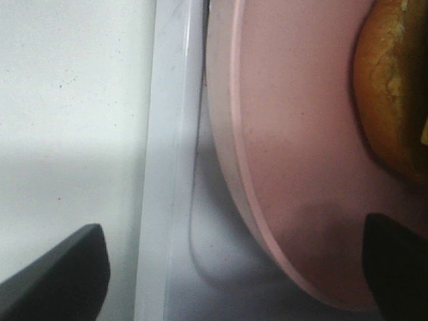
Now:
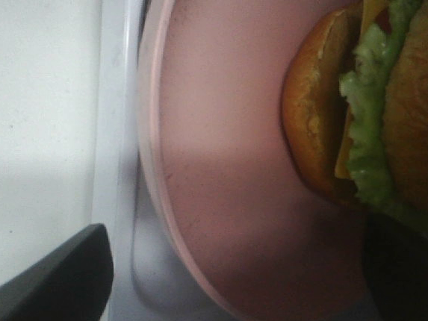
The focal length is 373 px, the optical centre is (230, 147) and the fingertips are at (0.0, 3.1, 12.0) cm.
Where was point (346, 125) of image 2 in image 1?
out of view
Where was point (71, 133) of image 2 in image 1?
[121, 96]
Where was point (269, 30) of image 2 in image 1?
out of view
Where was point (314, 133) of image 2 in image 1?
[393, 96]
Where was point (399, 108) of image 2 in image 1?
out of view
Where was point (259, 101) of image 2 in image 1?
[331, 61]
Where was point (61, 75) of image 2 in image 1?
[111, 32]
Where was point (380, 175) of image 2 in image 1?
out of view
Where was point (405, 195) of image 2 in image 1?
out of view
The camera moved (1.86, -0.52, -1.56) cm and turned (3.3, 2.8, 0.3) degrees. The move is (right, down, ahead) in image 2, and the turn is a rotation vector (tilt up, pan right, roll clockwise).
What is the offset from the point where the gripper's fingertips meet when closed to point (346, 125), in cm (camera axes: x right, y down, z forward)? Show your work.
Match in image 1: out of view, so can't triangulate
Estimated depth ≈ 14.9 cm
Right of the camera = (x - centre x) * depth / focal length = (346 - 230) * 14.9 / 373 = 4.6 cm
Down from the camera = (y - centre y) * depth / focal length = (125 - 147) * 14.9 / 373 = -0.9 cm
From the fingertips = (right, down, depth) - fingertips = (4.6, -0.9, 14.9) - (0.0, 3.1, 12.0) = (4.6, -4.0, 2.9) cm
Between the fingers? no
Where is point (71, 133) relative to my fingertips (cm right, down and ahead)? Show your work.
Match in image 1: (121, 96)
Lens distortion: small
With the camera's turn undone = (121, 96) rotated by (-3.3, -2.8, -0.3) degrees = (101, 118)
Disparity in x = 101 - 71 = 30 px
Pixels from centre = 101 - 230 = -129 px
Depth = (focal length * move right - pixels from centre * move ahead) / disparity = (373 * 1.86 - (-129) * (-1.56)) / 30 = (693.78 - 201.24) / 30 = 492.54 / 30 = 16.4 cm
Right of the camera = (x - centre x) * depth / focal length = (71 - 230) * 16.4 / 373 = -7.0 cm
Down from the camera = (y - centre y) * depth / focal length = (133 - 147) * 16.4 / 373 = -0.6 cm
From the fingertips = (right, down, depth) - fingertips = (-7.0, -0.6, 16.4) - (0.0, 3.1, 12.0) = (-7.0, -3.7, 4.4) cm
Between the fingers? no
